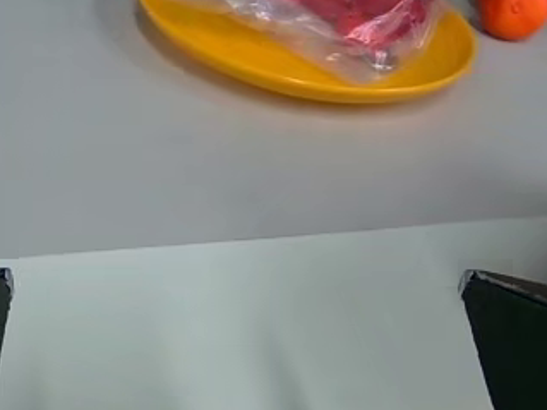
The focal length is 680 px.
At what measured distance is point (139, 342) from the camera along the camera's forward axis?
204mm

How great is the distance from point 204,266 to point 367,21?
212 mm

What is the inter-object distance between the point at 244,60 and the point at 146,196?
13.6cm

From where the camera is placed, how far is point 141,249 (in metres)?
0.238

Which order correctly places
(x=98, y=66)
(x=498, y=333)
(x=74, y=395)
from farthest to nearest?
(x=98, y=66)
(x=74, y=395)
(x=498, y=333)

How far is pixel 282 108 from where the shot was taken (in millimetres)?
359

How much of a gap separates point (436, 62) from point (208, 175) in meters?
0.179

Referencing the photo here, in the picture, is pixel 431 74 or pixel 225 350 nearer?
pixel 225 350

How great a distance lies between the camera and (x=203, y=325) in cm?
21.6

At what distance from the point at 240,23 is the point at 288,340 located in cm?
25.0

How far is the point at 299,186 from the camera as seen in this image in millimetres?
308

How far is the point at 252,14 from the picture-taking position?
0.376 meters

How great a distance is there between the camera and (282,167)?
31.7 centimetres

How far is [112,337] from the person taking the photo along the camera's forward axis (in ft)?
0.667

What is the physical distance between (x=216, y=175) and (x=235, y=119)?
0.053 m

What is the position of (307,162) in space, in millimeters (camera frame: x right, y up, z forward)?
(15, 19, 326)

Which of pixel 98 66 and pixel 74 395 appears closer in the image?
pixel 74 395

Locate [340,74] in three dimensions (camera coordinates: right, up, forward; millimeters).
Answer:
(35, 69, 378)

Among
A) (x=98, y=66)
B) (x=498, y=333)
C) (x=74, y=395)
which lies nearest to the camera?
(x=498, y=333)

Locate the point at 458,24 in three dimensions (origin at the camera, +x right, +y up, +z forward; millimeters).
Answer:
(112, 110, 442)

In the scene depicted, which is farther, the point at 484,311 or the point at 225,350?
the point at 225,350

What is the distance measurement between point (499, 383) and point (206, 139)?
0.241 meters

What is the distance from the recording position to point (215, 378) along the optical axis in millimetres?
199
